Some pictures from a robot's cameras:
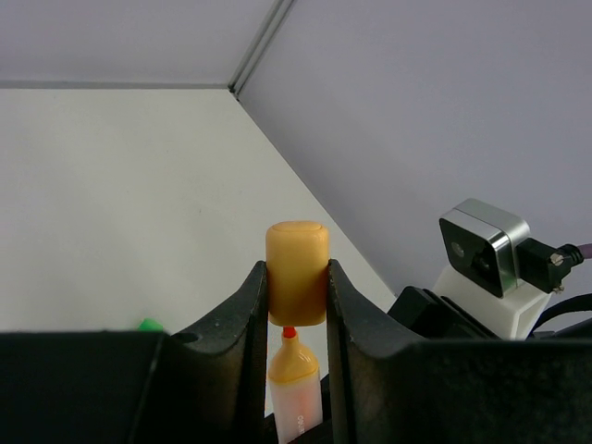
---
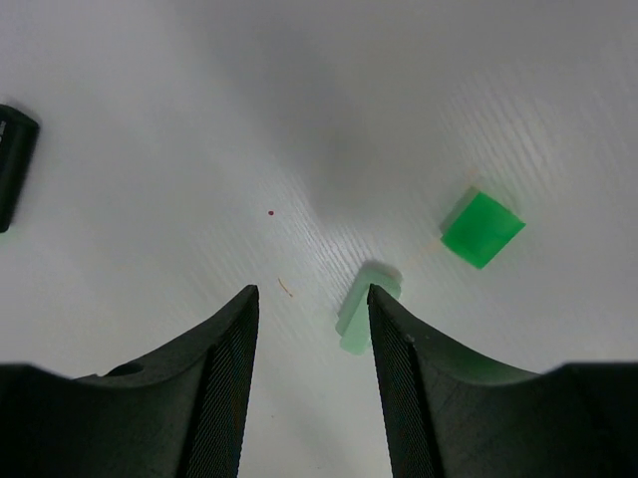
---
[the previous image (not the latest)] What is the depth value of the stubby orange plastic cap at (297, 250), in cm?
roughly 13.1 centimeters

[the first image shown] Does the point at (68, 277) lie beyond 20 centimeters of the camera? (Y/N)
Y

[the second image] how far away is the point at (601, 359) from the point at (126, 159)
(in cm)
roughly 28.5 centimeters

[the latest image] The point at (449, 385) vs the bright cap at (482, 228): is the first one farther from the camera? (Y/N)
N

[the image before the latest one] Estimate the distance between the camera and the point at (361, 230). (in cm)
roughly 84.9 centimeters

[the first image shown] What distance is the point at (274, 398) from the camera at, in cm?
roughly 16.9 centimeters

